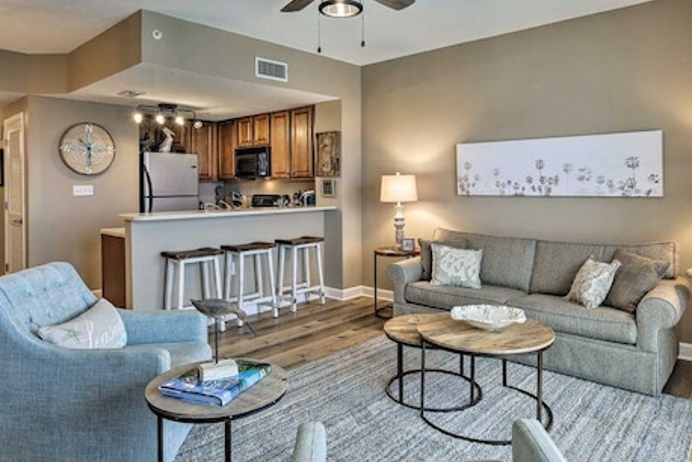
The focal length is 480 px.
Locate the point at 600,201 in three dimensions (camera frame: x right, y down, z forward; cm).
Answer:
(215, -25, 401)

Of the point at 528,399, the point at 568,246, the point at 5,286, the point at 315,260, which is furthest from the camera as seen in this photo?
the point at 315,260

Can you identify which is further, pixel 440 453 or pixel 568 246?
pixel 568 246

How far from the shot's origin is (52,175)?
5.42 m

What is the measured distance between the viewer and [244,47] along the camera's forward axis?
4.50 metres

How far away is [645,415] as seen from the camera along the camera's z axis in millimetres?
2824

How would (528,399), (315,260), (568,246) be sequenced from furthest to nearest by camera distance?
1. (315,260)
2. (568,246)
3. (528,399)

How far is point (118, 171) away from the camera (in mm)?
5965

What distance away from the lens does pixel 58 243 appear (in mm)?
5516

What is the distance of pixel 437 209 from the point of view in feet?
16.9

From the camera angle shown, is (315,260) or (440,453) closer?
(440,453)

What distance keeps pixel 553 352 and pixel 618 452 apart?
1.05 m

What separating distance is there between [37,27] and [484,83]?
4.12m

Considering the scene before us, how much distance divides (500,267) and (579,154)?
1187 mm

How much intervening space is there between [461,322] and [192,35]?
10.6ft

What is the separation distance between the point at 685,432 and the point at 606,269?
1.15 meters

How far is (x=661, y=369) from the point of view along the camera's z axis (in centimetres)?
307

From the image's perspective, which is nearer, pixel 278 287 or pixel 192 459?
pixel 192 459

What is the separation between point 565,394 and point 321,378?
1.60 m

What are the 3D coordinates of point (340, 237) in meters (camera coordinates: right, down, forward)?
(-0.05, 0.07, 5.65)

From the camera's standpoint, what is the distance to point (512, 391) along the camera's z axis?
10.5ft

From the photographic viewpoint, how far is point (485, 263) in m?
4.30

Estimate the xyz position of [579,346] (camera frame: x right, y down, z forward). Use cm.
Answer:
(160, 79, 334)
